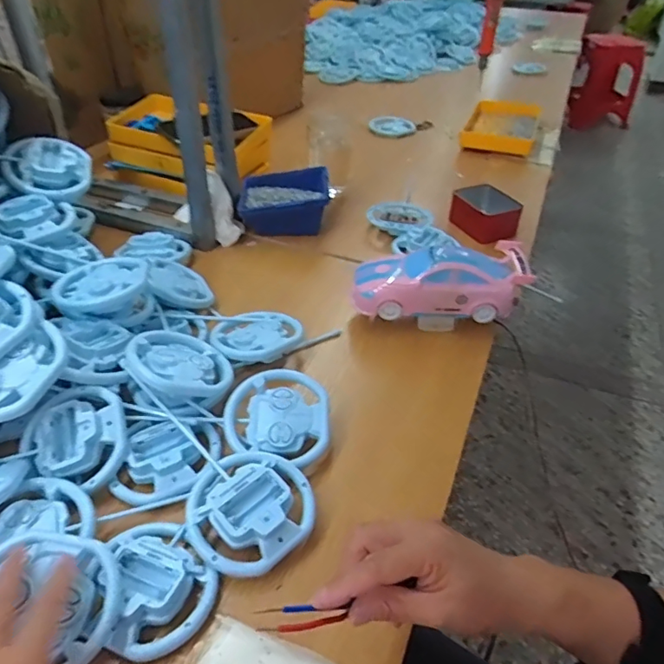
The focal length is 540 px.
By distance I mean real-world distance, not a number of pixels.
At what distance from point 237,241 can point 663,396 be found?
1399mm

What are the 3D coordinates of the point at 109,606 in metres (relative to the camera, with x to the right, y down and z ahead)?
(-0.158, 0.195, 0.382)

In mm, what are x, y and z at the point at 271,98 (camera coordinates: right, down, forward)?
(-135, -524, 1204)

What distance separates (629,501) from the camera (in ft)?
4.447

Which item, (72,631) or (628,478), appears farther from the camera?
(628,478)

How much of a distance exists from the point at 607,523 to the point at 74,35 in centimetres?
155.8

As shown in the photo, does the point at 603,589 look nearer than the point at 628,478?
Yes

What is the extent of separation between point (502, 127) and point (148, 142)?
71.1 cm

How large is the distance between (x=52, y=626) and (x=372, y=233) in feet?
2.150

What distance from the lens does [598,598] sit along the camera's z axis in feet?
1.116

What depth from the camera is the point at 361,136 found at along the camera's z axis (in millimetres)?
1066

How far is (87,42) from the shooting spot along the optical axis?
98.8 centimetres

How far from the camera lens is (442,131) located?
109.9 centimetres

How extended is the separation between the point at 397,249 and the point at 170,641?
56.9 centimetres

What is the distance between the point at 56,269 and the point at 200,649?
0.454 metres

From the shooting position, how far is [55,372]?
0.474 metres

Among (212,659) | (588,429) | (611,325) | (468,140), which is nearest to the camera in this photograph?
(212,659)

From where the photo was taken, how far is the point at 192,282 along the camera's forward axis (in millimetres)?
699

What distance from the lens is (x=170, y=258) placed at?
2.365 feet

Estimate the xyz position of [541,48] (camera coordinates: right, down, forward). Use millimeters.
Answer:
(549, -744, 1407)

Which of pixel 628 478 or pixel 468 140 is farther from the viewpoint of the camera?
pixel 628 478

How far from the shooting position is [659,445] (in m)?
1.470

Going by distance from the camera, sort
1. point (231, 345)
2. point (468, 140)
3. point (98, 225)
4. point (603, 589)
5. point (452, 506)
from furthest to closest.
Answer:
1. point (452, 506)
2. point (468, 140)
3. point (98, 225)
4. point (231, 345)
5. point (603, 589)
